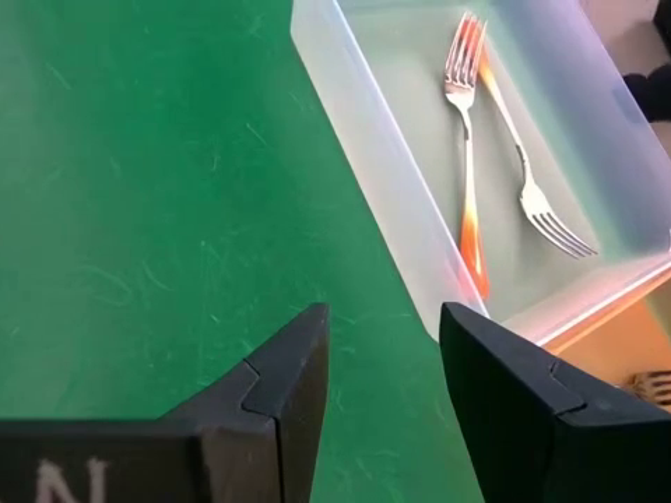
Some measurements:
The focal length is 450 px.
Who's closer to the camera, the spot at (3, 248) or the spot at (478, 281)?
spot at (3, 248)
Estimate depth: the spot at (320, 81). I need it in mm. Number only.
280
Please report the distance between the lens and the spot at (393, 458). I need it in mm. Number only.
236
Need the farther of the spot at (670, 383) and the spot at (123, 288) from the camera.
spot at (670, 383)
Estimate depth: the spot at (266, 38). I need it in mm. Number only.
293
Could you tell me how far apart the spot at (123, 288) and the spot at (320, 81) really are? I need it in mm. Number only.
164
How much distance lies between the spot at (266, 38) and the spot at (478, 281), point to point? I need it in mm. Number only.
206
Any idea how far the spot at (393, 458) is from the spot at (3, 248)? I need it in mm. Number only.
214
